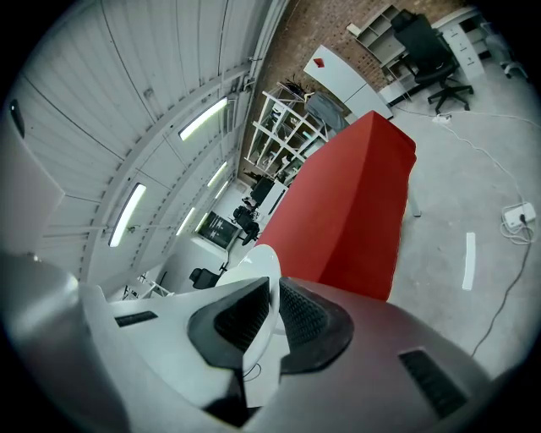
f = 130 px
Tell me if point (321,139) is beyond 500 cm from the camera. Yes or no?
no
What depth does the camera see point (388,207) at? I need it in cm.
around 29 cm
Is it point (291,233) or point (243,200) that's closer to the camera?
point (291,233)
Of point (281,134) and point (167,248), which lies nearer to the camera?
point (281,134)
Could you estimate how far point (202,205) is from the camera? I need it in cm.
around 503 cm
